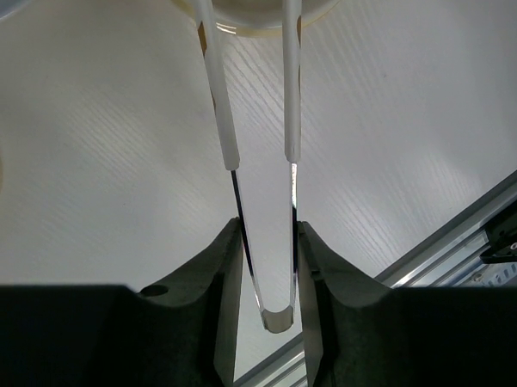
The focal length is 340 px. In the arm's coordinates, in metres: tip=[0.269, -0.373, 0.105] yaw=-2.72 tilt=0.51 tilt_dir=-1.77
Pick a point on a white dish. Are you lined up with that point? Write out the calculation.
White dish: pixel (249, 10)
Spot straight below the gripper: (232, 155)
Gap right in the image ≈ 0.000 m
Gap up in the image ≈ 0.086 m
Image right, in the arm's axes = (cos(yaw), sin(yaw)) = (cos(-2.72), sin(-2.72)) = (-0.912, -0.409)
Image up, in the arm's axes = (-sin(yaw), cos(yaw)) = (0.409, -0.912)
Move = gap right · image right + gap up · image up = 0.000 · (-0.912, -0.409) + 0.086 · (0.409, -0.912) = (0.035, -0.078) m
Target = tip + move = (0.269, -0.373) + (0.035, -0.078) = (0.304, -0.451) m
Distance to move = √(0.035² + (-0.078)²) = 0.085 m
Lined up (within 0.02 m)? 0.085 ≥ 0.02, so no
